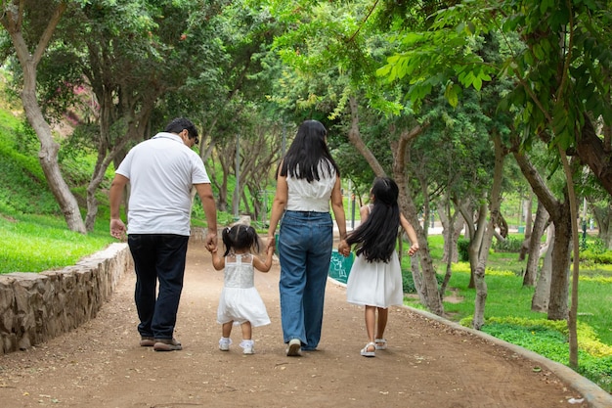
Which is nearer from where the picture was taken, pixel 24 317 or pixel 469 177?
pixel 24 317

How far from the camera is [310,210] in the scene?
22.6ft

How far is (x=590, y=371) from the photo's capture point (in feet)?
27.3

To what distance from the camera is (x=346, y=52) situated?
368 inches

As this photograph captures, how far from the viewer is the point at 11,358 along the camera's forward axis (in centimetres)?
617

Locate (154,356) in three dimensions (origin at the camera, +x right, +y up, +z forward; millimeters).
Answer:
(-1209, -1221, 6551)

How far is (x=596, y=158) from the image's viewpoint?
229 inches

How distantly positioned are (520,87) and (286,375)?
2.63 m

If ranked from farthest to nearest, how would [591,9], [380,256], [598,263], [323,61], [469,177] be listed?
[598,263], [469,177], [323,61], [380,256], [591,9]

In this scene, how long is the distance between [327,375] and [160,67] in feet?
56.0

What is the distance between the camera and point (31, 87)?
1816cm

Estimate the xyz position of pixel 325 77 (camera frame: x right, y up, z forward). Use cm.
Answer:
(38, 250, 1622)

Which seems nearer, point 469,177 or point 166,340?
point 166,340

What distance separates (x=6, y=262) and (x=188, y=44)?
1469cm

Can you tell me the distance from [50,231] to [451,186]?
9.89 meters

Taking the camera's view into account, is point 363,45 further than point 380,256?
Yes

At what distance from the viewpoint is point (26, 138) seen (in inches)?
1141

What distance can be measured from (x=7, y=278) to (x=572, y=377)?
444 cm

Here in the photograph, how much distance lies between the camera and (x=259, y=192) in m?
48.8

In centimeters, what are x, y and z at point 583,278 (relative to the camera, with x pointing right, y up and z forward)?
(1061, -284, 3133)

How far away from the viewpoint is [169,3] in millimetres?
21125

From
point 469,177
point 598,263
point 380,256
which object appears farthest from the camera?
point 598,263

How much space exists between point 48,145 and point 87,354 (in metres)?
12.5
